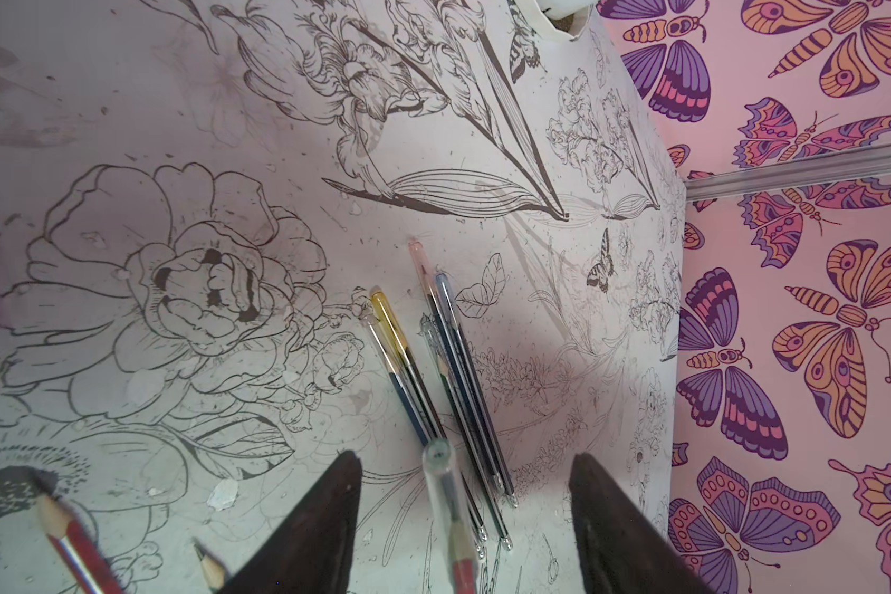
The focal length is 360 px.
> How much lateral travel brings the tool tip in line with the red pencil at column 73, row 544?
It's 139 mm to the left.
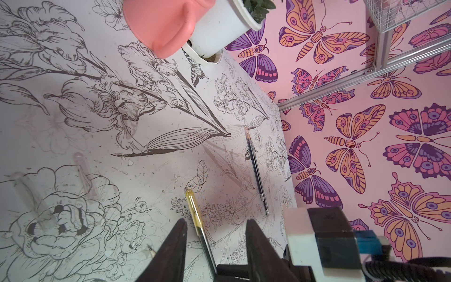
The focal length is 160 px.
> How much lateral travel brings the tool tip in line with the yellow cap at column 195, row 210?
It's 37 mm to the left.
